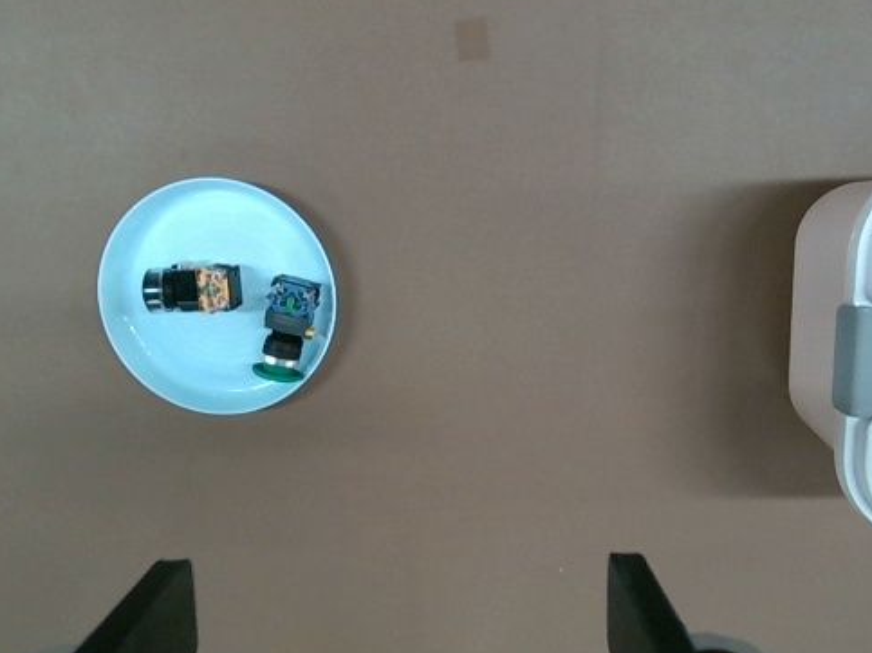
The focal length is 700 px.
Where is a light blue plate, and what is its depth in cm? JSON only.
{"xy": [194, 359], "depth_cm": 55.9}
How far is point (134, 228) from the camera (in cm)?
53.5
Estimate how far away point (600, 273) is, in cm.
54.1
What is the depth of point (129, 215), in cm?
52.6
